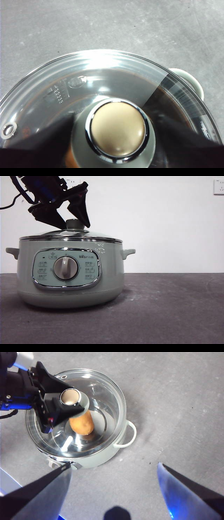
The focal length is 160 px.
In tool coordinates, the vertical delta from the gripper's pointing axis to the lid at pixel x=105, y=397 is 1.2 centimeters up.
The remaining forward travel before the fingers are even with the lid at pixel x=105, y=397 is 33.4 centimeters.
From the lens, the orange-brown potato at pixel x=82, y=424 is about 41.0 centimeters away.
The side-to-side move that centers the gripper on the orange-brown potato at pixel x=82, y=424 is 8.3 centimeters left.
